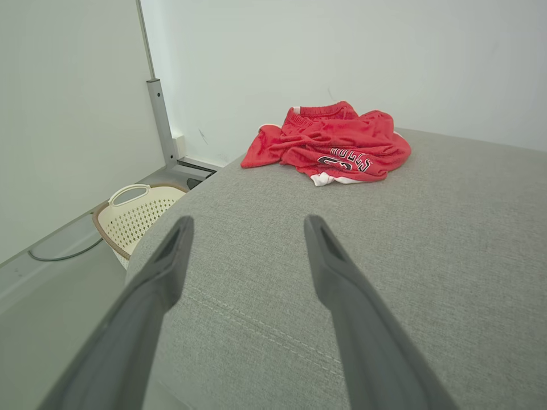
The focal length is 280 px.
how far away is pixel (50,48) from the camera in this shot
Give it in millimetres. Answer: 576 millimetres
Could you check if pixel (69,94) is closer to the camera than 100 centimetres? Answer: yes
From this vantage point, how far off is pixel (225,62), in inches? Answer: 31.9 inches
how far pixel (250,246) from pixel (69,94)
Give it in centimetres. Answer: 68.0 centimetres
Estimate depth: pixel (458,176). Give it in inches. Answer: 13.8 inches
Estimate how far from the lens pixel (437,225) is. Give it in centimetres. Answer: 28.2 centimetres
